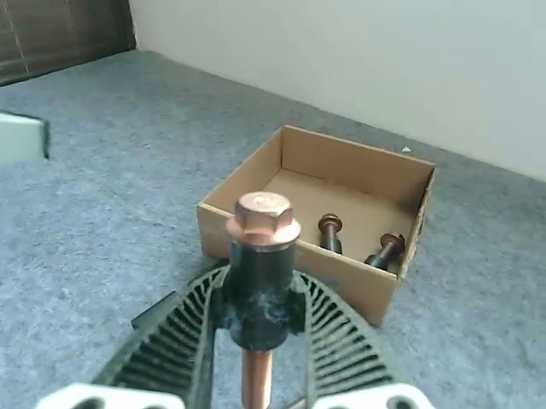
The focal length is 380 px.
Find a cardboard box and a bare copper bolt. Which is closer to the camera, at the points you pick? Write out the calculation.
Cardboard box: at (374, 187), depth ≈ 37.6 cm
Bare copper bolt: at (330, 225), depth ≈ 32.3 cm
Compare the depths: 32.3 < 37.6
Closer to the camera: bare copper bolt
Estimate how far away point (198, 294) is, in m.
0.107
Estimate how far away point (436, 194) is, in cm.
39.2
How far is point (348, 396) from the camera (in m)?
0.073
